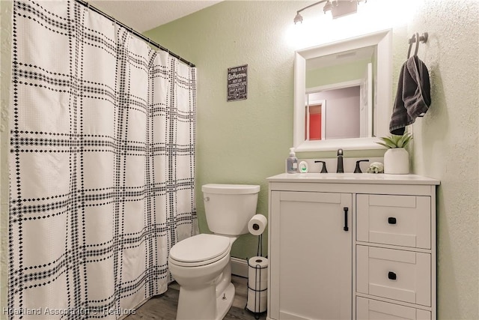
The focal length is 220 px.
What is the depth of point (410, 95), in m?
1.087
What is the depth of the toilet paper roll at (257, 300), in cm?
139.5
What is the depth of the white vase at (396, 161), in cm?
130.1
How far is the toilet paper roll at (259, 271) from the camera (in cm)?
141.2
